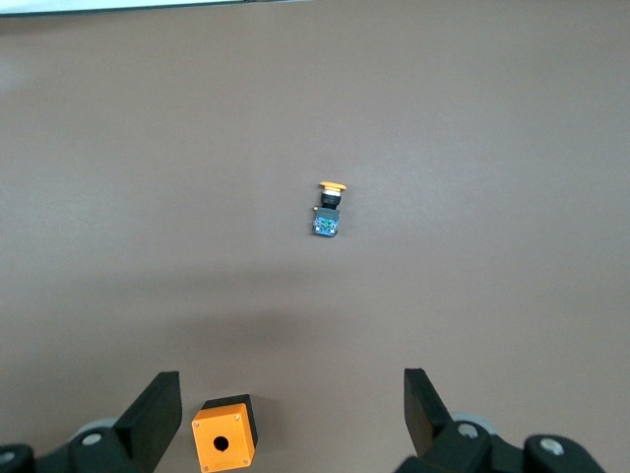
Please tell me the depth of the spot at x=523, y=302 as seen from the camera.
around 0.57 m

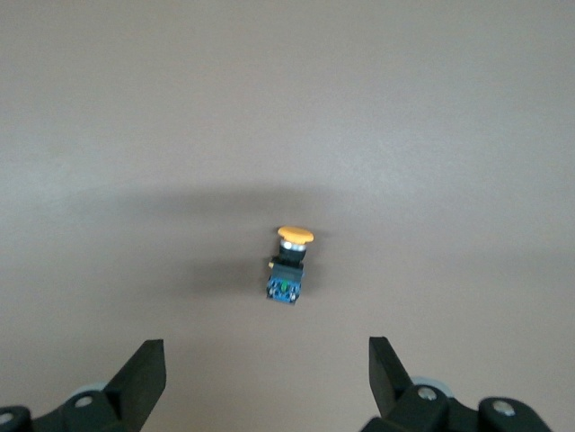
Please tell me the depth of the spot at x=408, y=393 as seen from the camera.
around 0.11 m

